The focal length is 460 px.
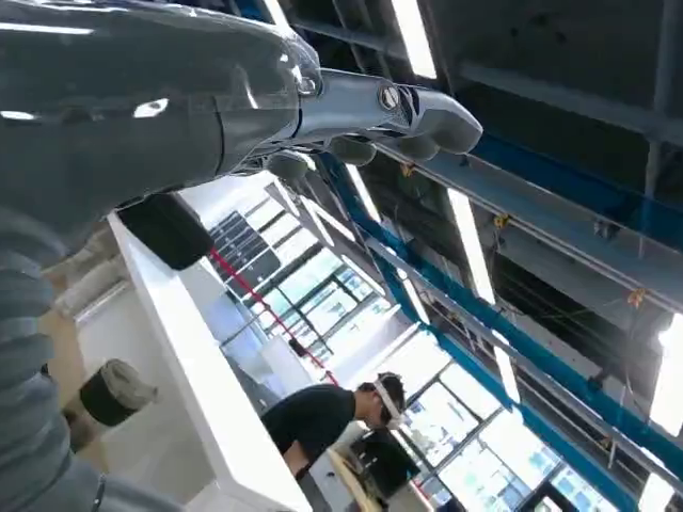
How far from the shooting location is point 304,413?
1.803 metres

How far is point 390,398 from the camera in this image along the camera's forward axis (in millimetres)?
1888

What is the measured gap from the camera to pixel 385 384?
6.206 feet

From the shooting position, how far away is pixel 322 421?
177.1 centimetres

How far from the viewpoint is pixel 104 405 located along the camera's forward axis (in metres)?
0.637

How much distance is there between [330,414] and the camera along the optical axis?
1.787 metres
